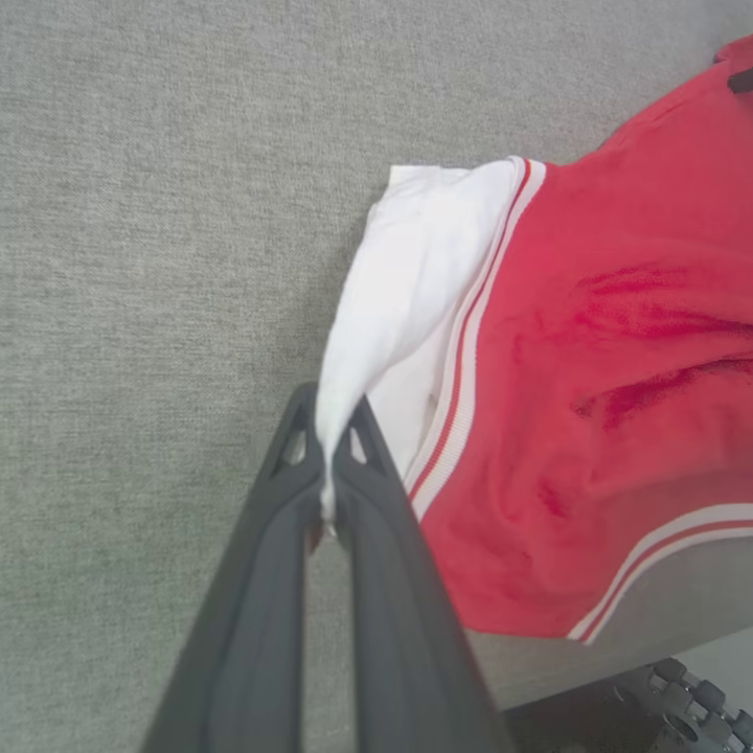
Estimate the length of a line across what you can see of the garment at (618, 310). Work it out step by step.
Actual span ≈ 18.5 cm
Endpoints: (549, 165), (728, 537)
Span in the image = √((728 - 549)² + (537 - 165)²) = 413 px
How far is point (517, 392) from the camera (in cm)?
18.3
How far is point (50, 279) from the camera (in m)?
0.15
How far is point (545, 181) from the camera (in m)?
0.21
